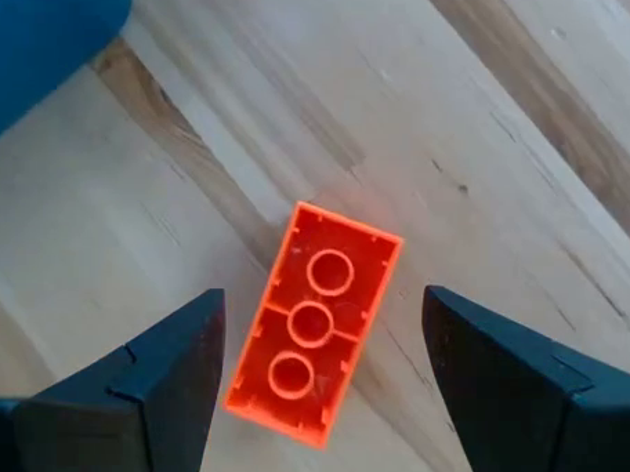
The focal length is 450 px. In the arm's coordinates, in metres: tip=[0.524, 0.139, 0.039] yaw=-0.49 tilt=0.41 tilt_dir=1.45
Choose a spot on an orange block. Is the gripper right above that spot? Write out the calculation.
Orange block: at (335, 267)
Spot straight below the gripper: (335, 294)
Offset right in the picture ≈ -0.001 m
Offset up in the picture ≈ 0.008 m
Picture right, in the arm's axes = (cos(yaw), sin(yaw)) = (cos(-0.49), sin(-0.49)) = (0.882, -0.471)
Picture up, in the arm's axes = (-sin(yaw), cos(yaw)) = (0.471, 0.882)
Move = offset right * picture right + offset up * picture up = -0.001 * (0.882, -0.471) + 0.008 * (0.471, 0.882) = (0.003, 0.008) m
Goal = tip + move = (0.524, 0.139) + (0.003, 0.008) = (0.527, 0.147) m
Distance to move = sqrt(0.003^2 + 0.008^2) = 0.009 m
Lined up (within 0.02 m)? 0.009 < 0.02, so yes
